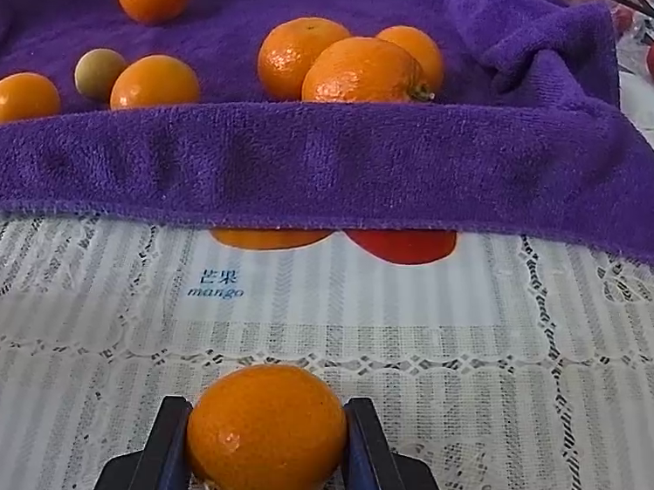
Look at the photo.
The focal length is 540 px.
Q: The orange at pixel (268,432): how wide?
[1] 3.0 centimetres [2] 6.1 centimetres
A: 1
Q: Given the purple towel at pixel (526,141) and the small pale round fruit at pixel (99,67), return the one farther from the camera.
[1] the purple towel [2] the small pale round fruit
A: 2
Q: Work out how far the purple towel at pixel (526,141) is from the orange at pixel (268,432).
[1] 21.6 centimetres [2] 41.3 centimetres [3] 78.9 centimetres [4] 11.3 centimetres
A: 4
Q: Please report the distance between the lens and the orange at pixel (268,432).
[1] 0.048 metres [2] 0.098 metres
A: 2
